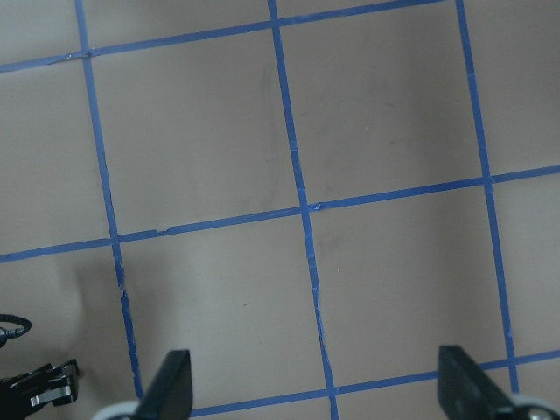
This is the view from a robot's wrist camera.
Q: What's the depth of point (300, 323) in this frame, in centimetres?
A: approx. 52.0 centimetres
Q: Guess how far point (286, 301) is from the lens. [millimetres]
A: approx. 519 millimetres
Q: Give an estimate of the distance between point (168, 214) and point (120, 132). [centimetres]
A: approx. 11.9 centimetres
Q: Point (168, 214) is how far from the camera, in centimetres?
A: approx. 51.4 centimetres
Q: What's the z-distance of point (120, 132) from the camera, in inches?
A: approx. 20.1 inches
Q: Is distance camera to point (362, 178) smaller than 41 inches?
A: yes
